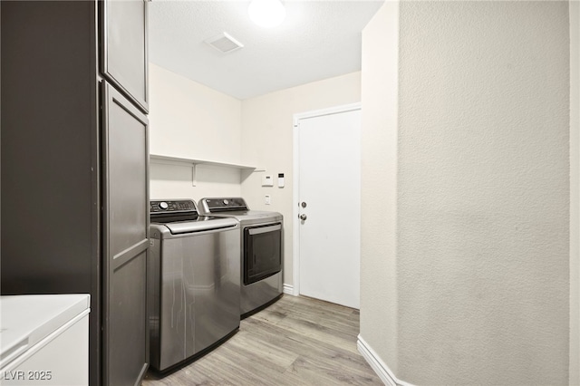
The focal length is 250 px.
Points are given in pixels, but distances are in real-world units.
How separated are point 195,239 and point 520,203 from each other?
187 centimetres

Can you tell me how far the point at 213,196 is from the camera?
2.95 m

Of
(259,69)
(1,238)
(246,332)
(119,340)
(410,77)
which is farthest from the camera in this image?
(259,69)

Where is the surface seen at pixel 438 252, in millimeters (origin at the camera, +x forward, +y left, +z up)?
(1365, -797, -319)

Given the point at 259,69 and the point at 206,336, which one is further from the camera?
the point at 259,69

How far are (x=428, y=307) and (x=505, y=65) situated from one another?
51.4 inches

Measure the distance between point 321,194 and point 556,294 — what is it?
1831mm

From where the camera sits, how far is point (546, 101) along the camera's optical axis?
121 cm

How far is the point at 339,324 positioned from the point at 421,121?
179cm

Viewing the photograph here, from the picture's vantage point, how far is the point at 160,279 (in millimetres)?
1569

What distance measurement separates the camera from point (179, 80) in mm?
2598

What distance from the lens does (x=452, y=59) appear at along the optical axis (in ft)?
4.42

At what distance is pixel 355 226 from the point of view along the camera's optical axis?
2.51 m

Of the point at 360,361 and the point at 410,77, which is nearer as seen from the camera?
the point at 410,77

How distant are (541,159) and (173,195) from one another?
2735 mm

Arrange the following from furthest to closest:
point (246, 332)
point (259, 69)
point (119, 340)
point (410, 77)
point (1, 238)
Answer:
point (259, 69) > point (246, 332) > point (410, 77) > point (119, 340) > point (1, 238)

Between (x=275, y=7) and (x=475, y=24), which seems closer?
(x=475, y=24)

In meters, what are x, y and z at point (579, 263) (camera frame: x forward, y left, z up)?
(1.14, -1.30, -0.32)

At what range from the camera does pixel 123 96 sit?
1153 mm

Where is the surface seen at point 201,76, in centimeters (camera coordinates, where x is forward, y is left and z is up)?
(262, 91, 120)

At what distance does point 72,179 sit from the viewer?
3.02ft

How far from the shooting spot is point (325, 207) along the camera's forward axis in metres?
2.68

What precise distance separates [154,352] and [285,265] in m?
1.58
